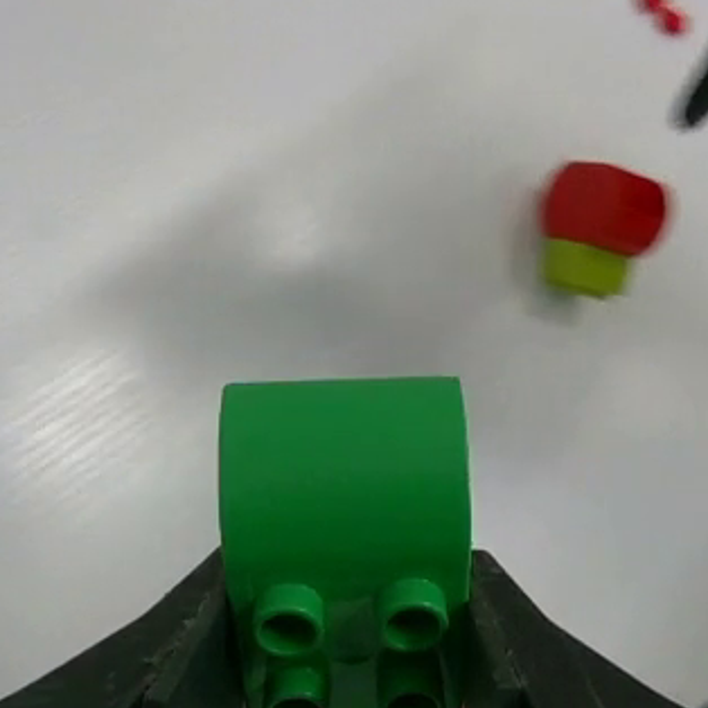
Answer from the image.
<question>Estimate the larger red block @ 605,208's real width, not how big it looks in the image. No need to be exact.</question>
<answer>Something like 4 cm.</answer>
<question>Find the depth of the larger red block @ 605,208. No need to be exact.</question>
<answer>41 cm.</answer>
